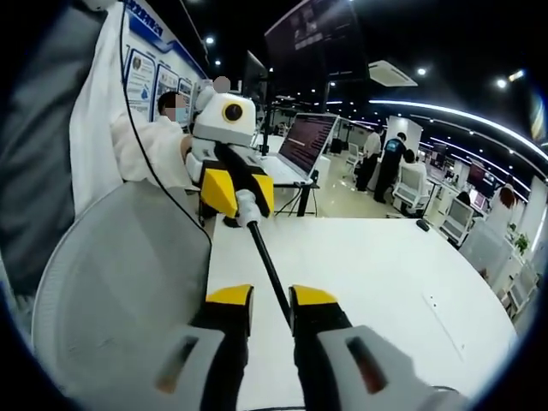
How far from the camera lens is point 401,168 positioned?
7.062ft

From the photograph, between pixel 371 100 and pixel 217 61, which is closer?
pixel 217 61

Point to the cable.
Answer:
(269,272)

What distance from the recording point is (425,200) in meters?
2.000

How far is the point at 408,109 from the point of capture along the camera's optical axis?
3642 mm

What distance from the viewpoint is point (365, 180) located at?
11.504ft

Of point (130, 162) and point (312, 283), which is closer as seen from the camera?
point (130, 162)

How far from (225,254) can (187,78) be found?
356.7 cm

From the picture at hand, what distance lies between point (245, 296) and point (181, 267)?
28.0 cm

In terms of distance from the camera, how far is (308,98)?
4.049m

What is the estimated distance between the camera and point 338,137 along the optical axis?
204.68 inches

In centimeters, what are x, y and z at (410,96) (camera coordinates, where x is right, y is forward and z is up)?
(318.5, 268.5, 258.6)

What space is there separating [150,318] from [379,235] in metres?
0.765

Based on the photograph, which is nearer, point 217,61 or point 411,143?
point 217,61

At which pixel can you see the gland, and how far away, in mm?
(247, 211), 135 mm

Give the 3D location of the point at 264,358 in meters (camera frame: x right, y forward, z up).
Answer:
(-0.016, 0.223, -0.252)

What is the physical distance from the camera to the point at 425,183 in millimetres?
1861

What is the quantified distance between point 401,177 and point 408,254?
230.2 centimetres

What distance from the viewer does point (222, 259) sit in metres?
0.427
